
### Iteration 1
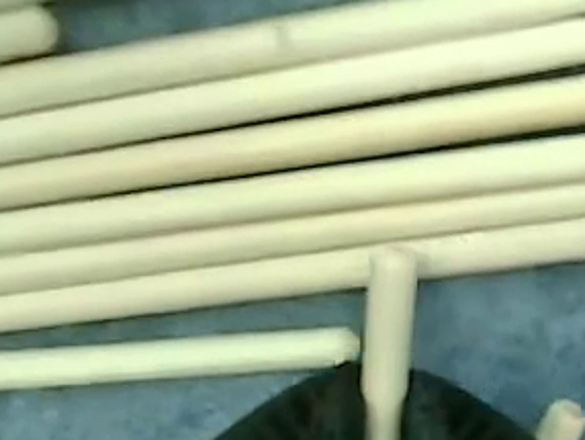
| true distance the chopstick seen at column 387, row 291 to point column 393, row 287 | 1 mm. |
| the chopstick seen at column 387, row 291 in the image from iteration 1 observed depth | 117 mm. |
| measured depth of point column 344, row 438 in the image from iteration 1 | 113 mm. |

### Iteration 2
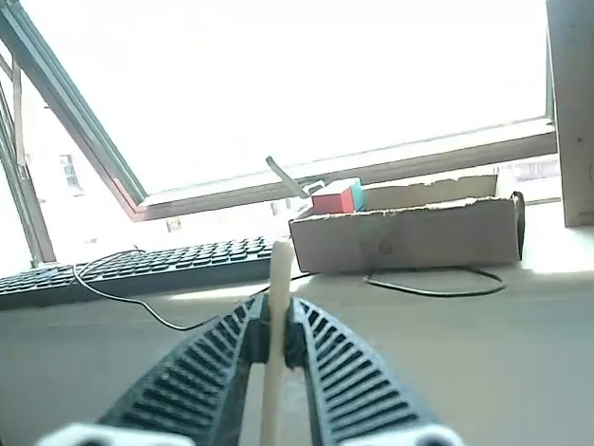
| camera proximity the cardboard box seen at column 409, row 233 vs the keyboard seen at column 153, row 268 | The cardboard box. |

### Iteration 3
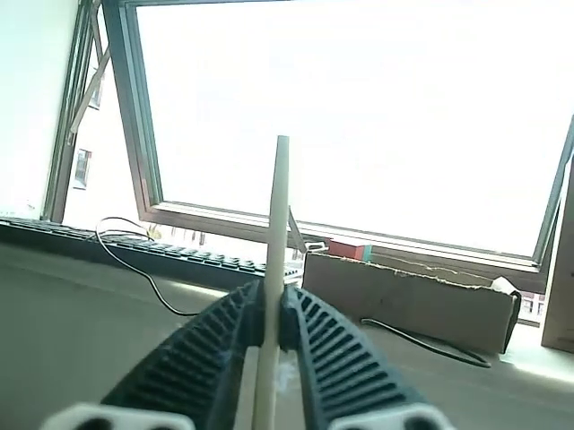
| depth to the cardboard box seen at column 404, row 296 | 340 mm. |
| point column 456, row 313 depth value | 323 mm. |
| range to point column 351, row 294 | 360 mm. |
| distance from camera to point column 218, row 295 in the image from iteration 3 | 393 mm. |
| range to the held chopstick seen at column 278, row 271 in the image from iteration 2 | 128 mm. |
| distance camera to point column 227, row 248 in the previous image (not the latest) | 456 mm. |
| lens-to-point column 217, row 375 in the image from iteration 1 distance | 135 mm. |
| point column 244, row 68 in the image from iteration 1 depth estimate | 114 mm. |
